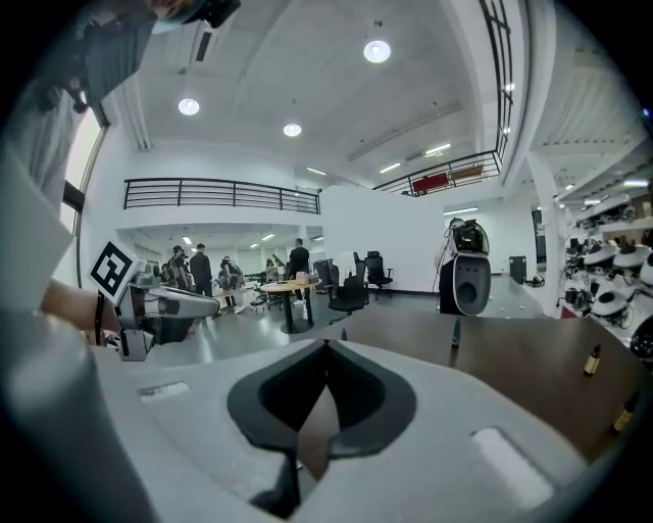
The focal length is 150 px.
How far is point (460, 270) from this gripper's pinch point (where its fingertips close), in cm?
136.9

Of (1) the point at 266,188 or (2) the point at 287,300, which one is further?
(1) the point at 266,188

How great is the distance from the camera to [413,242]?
130.54 inches

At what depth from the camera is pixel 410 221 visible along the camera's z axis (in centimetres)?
331.6

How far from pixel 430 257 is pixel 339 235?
8.892 ft

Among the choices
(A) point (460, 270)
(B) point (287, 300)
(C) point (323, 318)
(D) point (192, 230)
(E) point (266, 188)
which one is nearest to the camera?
(A) point (460, 270)

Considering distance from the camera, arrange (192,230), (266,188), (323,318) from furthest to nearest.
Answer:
(266,188), (192,230), (323,318)

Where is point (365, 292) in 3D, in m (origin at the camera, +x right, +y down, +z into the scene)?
(0.567, 0.409, 2.312)

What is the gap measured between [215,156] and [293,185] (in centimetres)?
272.8

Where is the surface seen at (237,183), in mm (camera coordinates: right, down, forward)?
(-2627, -2374, 3748)

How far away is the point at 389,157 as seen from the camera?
6.362 metres

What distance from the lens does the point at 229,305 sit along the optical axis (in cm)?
412.2

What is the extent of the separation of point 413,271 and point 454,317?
3136 millimetres

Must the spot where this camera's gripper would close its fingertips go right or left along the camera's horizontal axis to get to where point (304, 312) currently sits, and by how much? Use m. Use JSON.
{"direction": "left", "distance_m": 0.506}

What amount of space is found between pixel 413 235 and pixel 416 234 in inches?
2.96

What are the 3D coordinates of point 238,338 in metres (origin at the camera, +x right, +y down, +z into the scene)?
(-1.440, 1.156, 2.124)

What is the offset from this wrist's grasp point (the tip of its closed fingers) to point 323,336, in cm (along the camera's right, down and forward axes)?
(-1.3, 23.5, 49.2)

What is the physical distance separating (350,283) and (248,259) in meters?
6.602

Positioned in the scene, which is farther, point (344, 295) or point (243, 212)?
point (243, 212)

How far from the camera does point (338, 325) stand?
2.305ft

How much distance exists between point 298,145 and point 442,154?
253.63 inches

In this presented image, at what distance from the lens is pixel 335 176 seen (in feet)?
21.283

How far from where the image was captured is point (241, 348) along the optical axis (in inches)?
71.73

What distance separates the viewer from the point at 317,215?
535.6 centimetres

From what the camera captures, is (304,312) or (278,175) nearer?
(304,312)

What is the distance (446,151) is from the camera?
5.048m

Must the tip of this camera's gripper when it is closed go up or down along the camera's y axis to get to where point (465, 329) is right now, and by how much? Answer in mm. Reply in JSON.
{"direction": "down", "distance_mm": 191}
